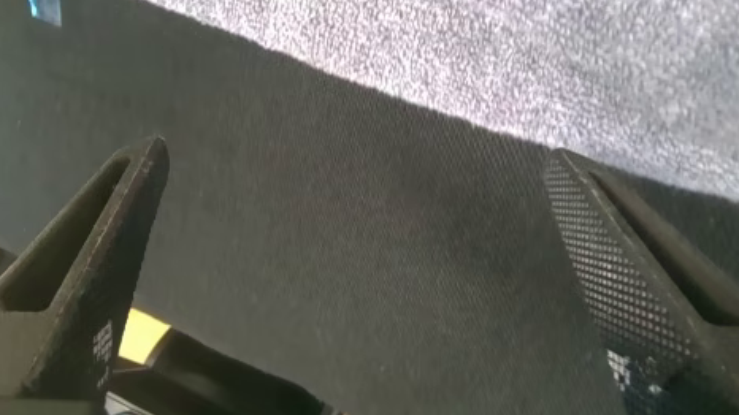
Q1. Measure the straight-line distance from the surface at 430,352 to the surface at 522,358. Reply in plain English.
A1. That's roughly 4 cm.

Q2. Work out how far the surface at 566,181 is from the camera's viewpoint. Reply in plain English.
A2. Estimated at 12 cm.

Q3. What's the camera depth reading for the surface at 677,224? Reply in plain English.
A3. It's 18 cm away.

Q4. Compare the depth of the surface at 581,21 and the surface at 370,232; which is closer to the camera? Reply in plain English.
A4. Pretty sure it's the surface at 581,21.

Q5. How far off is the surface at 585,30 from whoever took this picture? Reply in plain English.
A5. I'd say 15 cm.

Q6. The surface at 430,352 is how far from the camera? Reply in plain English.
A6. The depth is 23 cm.

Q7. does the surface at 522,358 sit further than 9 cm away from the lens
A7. yes

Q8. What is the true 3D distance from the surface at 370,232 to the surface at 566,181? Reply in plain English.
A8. They're about 10 cm apart.

